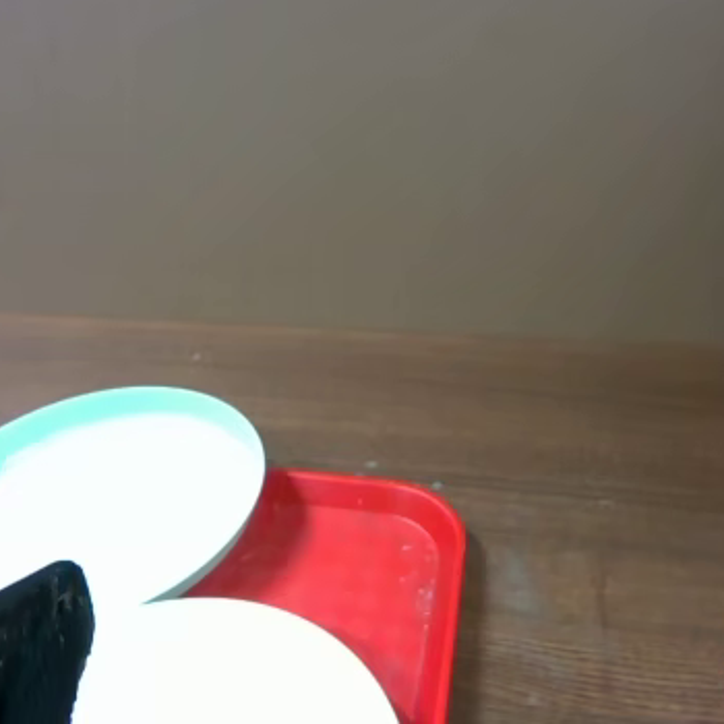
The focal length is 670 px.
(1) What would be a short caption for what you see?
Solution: Two plates and a red tray
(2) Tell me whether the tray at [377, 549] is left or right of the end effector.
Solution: left
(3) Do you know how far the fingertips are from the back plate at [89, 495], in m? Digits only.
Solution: 0.36
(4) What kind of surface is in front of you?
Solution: A brown wood-grain surface
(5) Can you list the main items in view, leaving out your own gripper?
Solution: A mint green plate, a white plate, a red tray
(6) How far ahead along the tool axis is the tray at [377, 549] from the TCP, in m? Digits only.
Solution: 0.22
